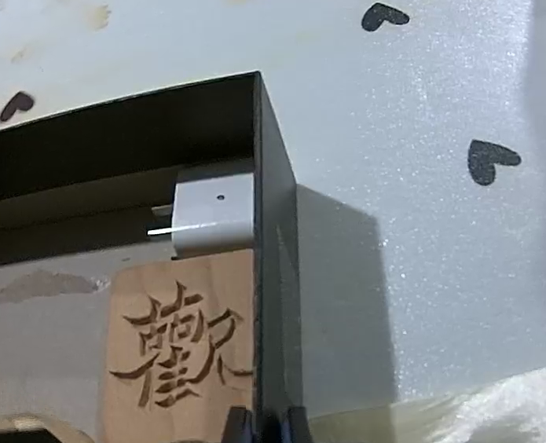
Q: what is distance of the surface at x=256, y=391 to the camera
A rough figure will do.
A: 14 centimetres.
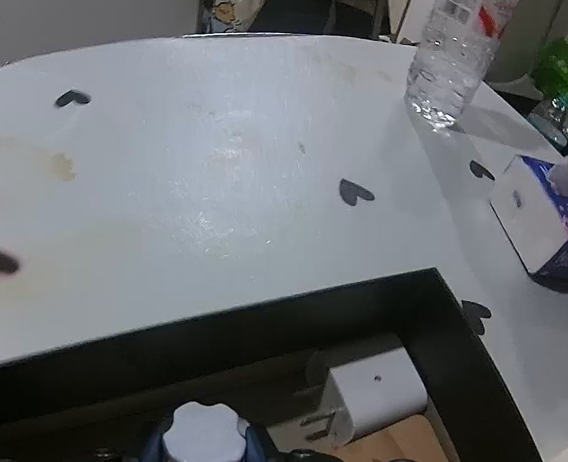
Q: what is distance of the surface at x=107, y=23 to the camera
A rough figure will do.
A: 91 centimetres.
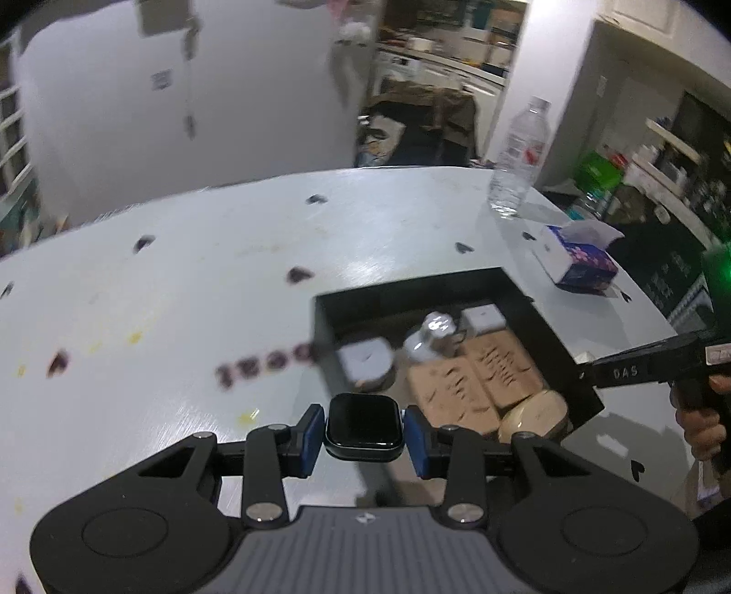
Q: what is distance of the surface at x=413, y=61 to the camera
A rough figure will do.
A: 199 centimetres.
